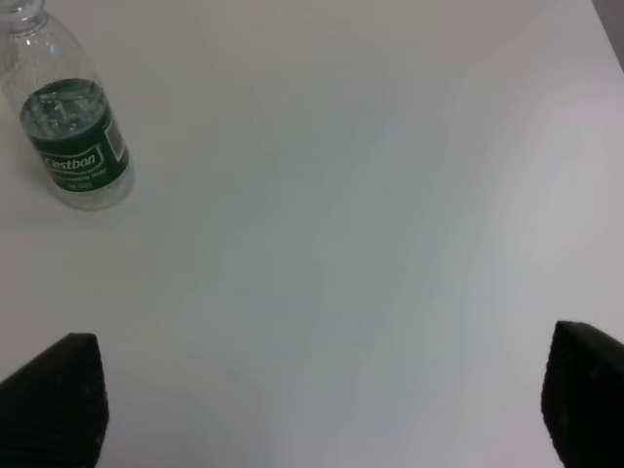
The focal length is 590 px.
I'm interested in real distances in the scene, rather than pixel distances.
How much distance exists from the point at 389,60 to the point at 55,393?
499 millimetres

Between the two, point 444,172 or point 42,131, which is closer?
point 42,131

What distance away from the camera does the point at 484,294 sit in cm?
40.0

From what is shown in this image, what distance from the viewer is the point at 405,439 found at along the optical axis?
1.113ft

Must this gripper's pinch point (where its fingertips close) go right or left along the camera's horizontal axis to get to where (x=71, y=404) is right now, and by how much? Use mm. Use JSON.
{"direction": "left", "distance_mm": 44}

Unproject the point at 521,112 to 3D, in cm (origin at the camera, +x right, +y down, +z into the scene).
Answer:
(17.8, -10.5, 51.4)

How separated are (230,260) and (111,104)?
7.40 inches

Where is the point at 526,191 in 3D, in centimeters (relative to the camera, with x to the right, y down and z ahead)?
(16.3, -3.3, 45.9)

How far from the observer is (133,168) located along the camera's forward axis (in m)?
0.439

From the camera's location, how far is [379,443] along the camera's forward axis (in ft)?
1.106

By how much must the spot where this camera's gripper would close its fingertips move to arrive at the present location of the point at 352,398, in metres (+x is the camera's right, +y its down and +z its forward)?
(0.020, 0.067, 0.232)

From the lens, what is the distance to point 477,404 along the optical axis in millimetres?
354

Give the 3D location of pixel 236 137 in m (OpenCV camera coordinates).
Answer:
(-0.063, -0.078, 0.479)

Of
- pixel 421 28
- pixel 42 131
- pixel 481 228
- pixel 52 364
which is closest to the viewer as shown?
pixel 52 364

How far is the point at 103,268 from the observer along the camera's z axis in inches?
15.72

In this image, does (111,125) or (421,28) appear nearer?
(111,125)

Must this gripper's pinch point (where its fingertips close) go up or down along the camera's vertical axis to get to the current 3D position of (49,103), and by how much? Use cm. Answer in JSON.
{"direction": "up", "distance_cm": 10.4}

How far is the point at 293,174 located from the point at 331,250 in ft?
0.251

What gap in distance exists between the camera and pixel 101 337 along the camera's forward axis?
36.9 cm

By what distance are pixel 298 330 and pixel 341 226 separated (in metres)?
0.089

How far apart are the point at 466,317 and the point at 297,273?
115mm

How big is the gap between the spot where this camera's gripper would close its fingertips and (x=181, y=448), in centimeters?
24.1

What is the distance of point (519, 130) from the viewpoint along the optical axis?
0.501 metres

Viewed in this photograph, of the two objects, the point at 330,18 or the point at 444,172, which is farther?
the point at 330,18

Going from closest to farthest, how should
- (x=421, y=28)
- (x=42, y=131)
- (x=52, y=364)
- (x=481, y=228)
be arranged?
(x=52, y=364) → (x=42, y=131) → (x=481, y=228) → (x=421, y=28)

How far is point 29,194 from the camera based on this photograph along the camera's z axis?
435 millimetres
